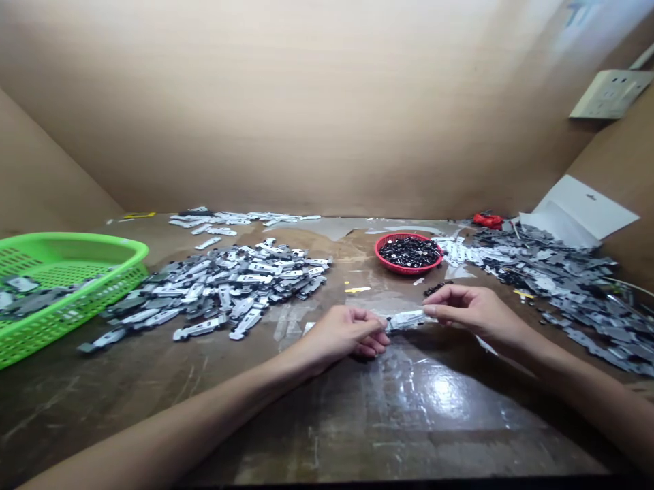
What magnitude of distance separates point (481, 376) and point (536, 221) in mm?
554

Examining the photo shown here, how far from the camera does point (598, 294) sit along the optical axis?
1.013 feet

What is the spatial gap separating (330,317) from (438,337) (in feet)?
0.583

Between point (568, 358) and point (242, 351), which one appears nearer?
point (568, 358)

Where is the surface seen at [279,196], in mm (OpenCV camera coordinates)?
(-123, -175, 619)

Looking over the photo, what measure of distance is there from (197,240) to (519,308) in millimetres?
707

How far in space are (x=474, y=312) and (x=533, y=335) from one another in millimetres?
61

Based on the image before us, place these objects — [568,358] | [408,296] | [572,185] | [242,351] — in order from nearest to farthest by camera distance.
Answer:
[568,358] < [242,351] < [408,296] < [572,185]

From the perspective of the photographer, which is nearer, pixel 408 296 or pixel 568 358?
pixel 568 358

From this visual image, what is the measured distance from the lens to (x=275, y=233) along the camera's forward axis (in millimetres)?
588

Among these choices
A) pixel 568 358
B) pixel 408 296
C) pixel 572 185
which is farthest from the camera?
pixel 572 185

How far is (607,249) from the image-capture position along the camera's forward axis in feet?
1.121

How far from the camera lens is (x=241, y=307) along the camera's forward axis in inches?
14.53

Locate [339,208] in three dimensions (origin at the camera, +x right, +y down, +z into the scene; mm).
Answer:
(40, -140, 626)

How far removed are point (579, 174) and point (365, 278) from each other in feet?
1.969

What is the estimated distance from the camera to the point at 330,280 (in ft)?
1.385

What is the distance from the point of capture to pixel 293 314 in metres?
0.363

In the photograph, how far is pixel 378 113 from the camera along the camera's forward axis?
408mm

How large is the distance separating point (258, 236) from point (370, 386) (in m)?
0.466

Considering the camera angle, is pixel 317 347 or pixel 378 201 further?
pixel 378 201

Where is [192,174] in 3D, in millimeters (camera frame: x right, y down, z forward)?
(-334, -241, 623)

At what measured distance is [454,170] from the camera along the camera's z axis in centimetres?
47.8

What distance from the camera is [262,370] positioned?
224mm
